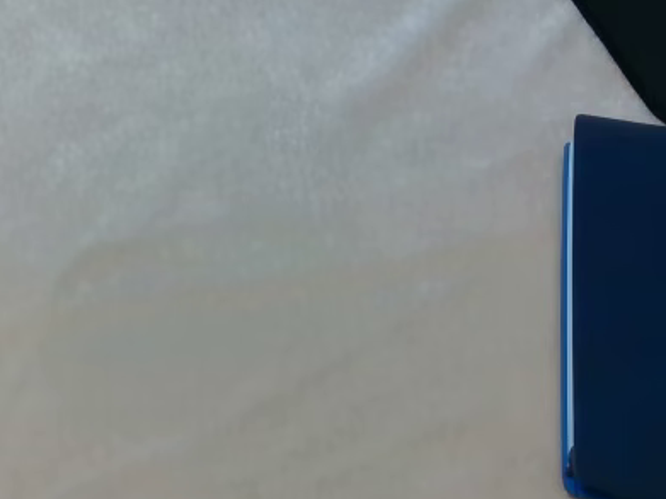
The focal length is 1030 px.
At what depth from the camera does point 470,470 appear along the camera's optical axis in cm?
36.5

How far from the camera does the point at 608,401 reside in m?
0.371

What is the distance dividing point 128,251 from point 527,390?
0.160 m

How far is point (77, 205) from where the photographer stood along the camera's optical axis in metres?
0.413

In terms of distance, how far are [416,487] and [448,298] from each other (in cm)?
7.8

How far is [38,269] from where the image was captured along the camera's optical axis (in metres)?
0.396

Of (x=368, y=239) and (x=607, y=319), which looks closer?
(x=607, y=319)

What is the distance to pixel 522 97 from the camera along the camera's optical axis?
45.8 centimetres

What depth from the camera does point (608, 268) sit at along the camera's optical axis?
15.71 inches

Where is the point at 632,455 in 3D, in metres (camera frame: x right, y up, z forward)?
(0.102, -0.070, 0.361)

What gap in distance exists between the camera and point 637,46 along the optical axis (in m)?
0.478

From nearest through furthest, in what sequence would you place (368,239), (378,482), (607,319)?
(378,482) → (607,319) → (368,239)

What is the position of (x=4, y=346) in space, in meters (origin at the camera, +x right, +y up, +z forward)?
(-0.122, -0.036, 0.377)

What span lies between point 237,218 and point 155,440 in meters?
0.099

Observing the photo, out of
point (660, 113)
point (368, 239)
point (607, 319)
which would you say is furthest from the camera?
point (660, 113)

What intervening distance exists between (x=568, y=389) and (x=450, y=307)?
0.053 m

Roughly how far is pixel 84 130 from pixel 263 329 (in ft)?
0.397

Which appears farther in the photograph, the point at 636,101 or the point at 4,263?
the point at 636,101

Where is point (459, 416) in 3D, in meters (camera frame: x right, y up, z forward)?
(0.045, -0.060, 0.376)

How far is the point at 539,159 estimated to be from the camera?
441 millimetres

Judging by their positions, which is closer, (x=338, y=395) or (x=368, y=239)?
(x=338, y=395)

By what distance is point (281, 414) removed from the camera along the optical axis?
0.371 m

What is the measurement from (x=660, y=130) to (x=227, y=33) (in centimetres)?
18.9
